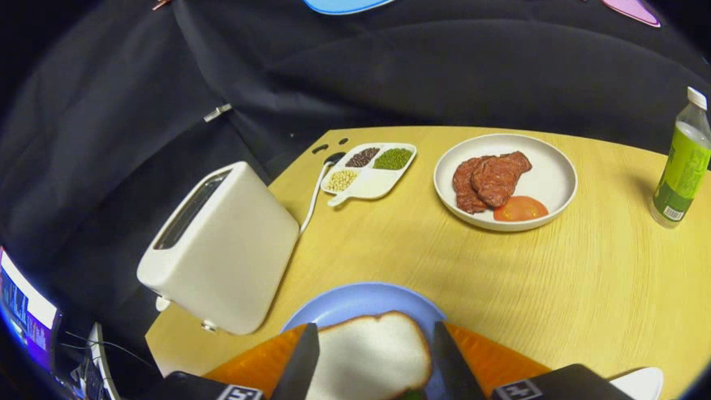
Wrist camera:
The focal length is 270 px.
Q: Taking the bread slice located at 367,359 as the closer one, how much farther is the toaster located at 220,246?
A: 7.1cm.
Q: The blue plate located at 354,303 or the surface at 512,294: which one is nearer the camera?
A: The surface at 512,294.
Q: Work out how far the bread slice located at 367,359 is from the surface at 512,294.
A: 16.1cm.
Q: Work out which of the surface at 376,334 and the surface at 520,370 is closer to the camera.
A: The surface at 520,370.
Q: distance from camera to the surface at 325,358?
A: 21.6cm.
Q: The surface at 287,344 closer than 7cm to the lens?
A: Nope.
